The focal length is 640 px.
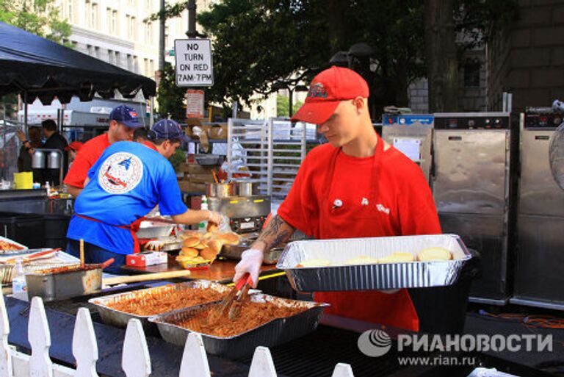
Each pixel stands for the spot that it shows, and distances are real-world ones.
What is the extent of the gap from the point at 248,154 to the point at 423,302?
651cm

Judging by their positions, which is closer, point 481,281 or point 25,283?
point 25,283

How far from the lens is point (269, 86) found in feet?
79.3

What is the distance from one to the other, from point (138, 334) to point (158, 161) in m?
2.81

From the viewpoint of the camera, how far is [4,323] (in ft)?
9.46

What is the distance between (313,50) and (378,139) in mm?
18169

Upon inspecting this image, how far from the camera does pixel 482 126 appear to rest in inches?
329

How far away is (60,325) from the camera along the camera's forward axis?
2.76 metres

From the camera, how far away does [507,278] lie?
8.55 metres

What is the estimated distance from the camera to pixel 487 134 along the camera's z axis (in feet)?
27.3

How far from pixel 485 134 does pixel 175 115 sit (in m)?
15.2

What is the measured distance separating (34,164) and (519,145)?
27.0ft

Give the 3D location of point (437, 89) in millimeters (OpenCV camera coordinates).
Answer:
(2642, -1687, 10969)

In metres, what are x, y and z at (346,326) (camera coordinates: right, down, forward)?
(0.27, 0.58, 2.72)

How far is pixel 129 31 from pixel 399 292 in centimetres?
6716

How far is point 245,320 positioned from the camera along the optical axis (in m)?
2.52

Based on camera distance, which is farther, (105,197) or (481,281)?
(481,281)

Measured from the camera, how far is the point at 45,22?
4009 cm

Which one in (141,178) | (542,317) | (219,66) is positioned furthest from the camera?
(219,66)

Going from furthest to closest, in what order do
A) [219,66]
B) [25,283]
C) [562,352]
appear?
[219,66] → [562,352] → [25,283]

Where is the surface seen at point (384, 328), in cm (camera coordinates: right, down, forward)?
(41, 57, 261)

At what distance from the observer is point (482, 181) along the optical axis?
27.7 ft

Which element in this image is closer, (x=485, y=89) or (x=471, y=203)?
(x=471, y=203)
